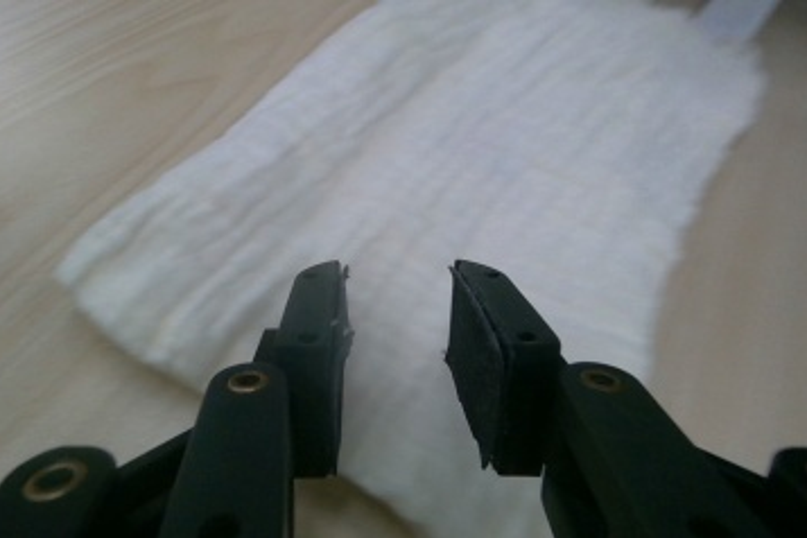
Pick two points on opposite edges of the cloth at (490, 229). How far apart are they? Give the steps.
True size ~ 15.2 cm
Opposite edges: (268, 96), (651, 326)
Size in pixels = sqrt((651 - 268)**2 + (326 - 96)**2) = 447 px
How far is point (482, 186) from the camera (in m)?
0.175
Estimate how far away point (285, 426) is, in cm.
6.3
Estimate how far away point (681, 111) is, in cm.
22.0
